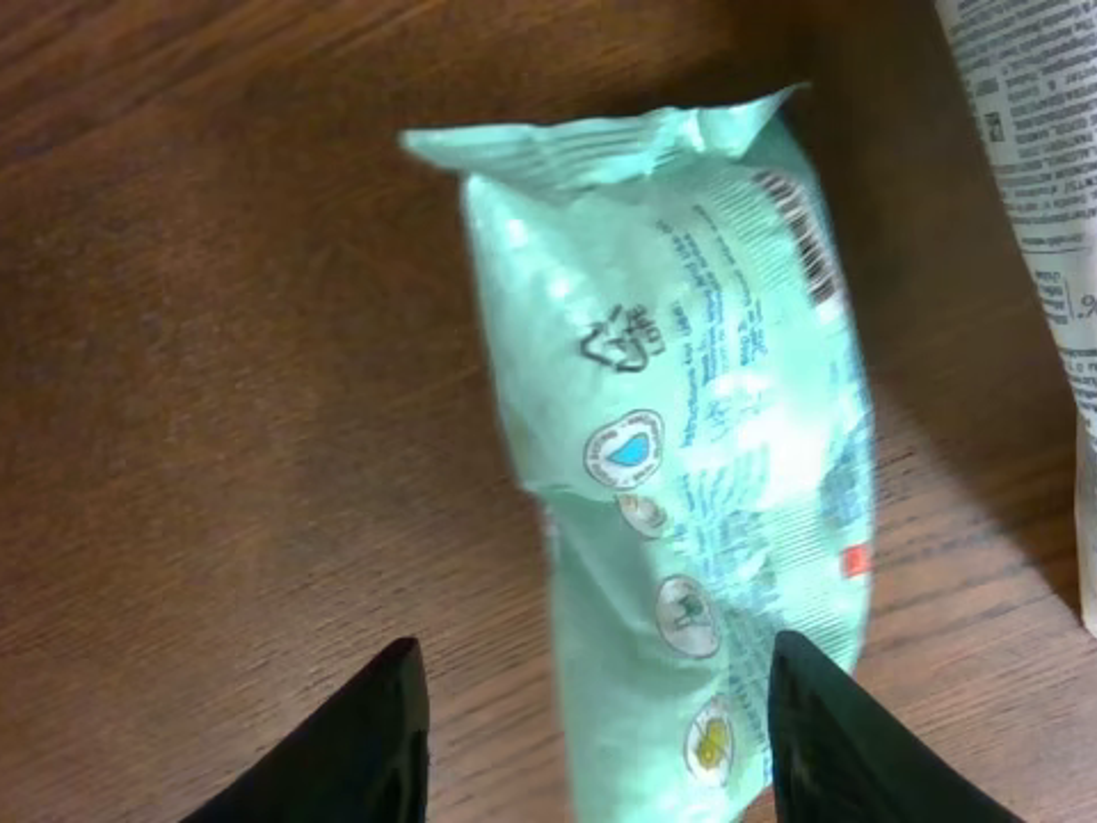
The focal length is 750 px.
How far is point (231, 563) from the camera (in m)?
0.157
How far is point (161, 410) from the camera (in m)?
0.146
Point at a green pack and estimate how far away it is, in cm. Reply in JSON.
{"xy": [679, 380], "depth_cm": 10.1}
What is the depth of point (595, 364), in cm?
9.6
